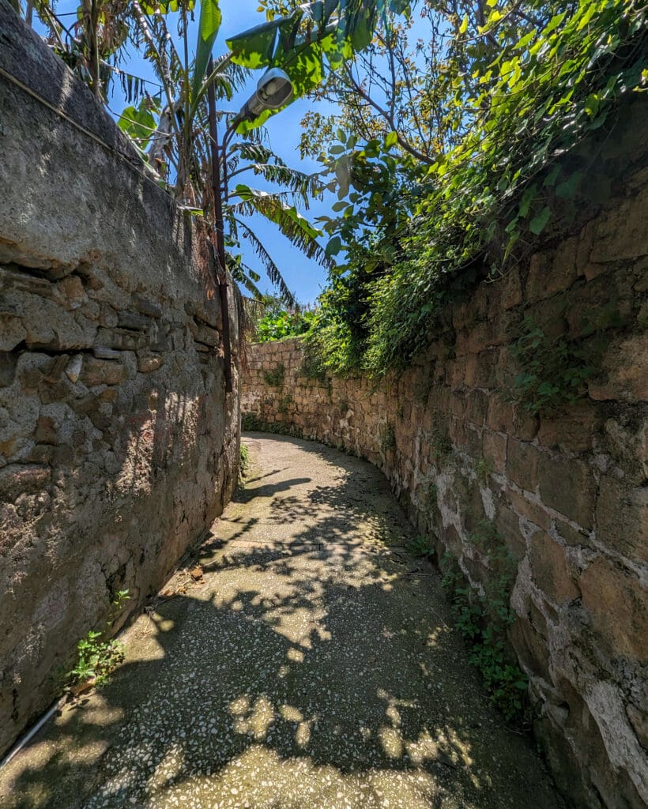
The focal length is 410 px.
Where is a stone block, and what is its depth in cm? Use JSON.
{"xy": [616, 608], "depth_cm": 136.6}
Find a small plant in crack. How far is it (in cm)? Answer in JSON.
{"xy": [99, 651], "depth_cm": 191.6}
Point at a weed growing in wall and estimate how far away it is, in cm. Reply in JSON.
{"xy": [489, 620], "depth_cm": 208.3}
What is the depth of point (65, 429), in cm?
178.2
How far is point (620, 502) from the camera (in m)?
1.35
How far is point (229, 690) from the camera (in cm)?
186.8
